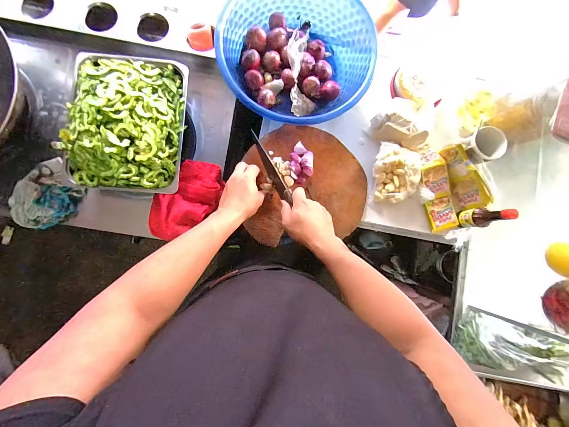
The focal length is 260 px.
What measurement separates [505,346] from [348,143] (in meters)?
0.62

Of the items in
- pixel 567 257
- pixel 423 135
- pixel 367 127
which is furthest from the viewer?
pixel 367 127

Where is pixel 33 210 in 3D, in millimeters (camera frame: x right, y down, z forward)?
(-590, -8, 613)

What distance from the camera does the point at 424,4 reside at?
129.9 cm

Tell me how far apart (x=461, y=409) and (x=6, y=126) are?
34.11 inches

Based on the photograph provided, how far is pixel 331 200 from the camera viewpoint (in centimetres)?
66.0

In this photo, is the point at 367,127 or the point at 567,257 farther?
the point at 367,127

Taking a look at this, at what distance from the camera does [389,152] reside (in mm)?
644

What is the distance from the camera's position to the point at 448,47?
1701 millimetres

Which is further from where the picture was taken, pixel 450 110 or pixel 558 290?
pixel 450 110

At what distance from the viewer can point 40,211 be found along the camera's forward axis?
617 millimetres

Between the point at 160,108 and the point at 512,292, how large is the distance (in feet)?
2.91

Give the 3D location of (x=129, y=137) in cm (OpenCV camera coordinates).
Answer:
(-32.5, -15.9, 54.5)

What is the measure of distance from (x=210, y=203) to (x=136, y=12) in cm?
51.6

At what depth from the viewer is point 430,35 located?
1.69 metres

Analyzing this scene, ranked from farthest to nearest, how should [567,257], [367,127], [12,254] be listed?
[12,254]
[367,127]
[567,257]

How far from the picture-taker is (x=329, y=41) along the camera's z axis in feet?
2.25

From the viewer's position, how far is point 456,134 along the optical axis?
71.3 cm

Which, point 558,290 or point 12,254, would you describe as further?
point 12,254

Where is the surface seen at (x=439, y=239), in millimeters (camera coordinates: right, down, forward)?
(398, 66, 668)

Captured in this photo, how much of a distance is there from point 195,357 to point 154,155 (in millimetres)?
478

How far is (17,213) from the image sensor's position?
62.2cm

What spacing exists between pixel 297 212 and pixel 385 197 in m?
0.27
